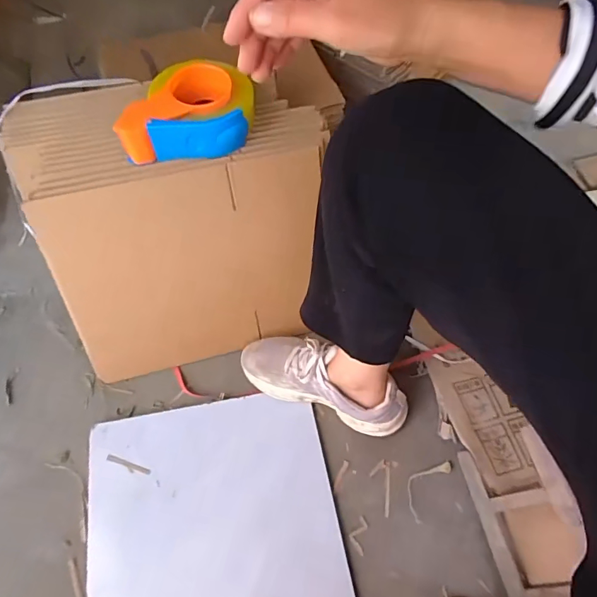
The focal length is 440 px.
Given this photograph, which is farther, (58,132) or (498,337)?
(58,132)

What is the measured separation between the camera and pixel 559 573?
55.8 centimetres

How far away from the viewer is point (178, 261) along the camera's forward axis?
0.63m

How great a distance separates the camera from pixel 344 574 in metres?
0.57

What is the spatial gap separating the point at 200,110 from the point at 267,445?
0.47 metres

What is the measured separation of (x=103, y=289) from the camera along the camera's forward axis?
2.021 ft

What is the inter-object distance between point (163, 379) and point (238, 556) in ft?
0.89

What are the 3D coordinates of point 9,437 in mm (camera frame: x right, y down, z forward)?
(-430, 206, 642)

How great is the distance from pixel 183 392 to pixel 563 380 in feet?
1.66

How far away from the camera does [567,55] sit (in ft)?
0.91

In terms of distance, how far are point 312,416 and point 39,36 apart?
115.3 centimetres

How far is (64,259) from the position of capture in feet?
1.91

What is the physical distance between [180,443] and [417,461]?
343 mm

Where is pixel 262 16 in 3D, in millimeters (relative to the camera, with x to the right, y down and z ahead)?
(-24, -183, 277)

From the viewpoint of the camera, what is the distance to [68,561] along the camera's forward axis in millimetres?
576

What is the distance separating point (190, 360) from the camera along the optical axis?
27.31 inches

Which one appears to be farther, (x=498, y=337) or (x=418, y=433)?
(x=418, y=433)

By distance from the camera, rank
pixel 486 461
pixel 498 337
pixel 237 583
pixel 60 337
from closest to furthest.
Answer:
pixel 498 337 < pixel 237 583 < pixel 486 461 < pixel 60 337

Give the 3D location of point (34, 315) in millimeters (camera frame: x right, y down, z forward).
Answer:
(-448, 29, 726)

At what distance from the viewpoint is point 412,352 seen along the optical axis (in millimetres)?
710

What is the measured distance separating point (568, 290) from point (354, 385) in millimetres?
300

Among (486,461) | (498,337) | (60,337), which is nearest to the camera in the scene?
(498,337)
